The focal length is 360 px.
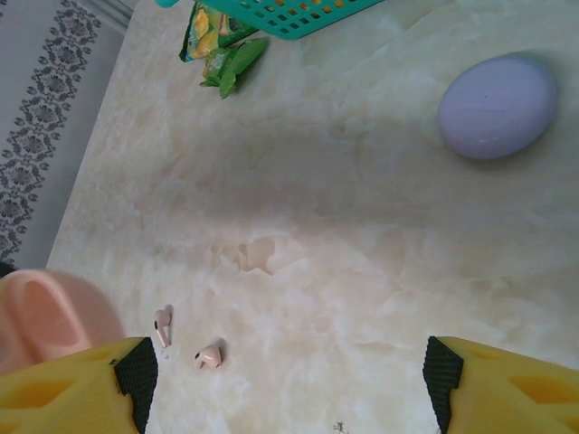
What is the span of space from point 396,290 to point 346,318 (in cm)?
3.4

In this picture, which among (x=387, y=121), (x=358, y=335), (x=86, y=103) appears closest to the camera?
(x=358, y=335)

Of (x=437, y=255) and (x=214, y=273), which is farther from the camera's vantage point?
(x=214, y=273)

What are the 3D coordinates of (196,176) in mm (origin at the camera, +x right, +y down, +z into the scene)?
(-92, -44, 353)

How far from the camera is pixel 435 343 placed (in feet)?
0.289

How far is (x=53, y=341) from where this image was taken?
0.089m

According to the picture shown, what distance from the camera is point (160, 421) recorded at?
0.938ft

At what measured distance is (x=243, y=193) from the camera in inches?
11.65

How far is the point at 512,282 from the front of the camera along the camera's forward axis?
0.504 feet

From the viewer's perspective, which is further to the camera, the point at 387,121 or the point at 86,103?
the point at 86,103

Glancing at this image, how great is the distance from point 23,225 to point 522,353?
74.4 cm

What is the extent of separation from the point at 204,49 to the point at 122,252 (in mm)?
251

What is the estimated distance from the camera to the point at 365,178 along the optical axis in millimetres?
220

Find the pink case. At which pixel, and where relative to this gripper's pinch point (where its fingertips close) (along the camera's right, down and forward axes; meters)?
(45, 316), offset (-0.061, -0.011, -0.006)

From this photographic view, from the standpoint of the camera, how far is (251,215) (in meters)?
0.282

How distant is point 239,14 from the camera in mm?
266

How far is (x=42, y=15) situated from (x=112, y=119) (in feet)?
0.819

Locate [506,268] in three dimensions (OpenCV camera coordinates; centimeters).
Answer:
(9.6, 2.1, 15.7)
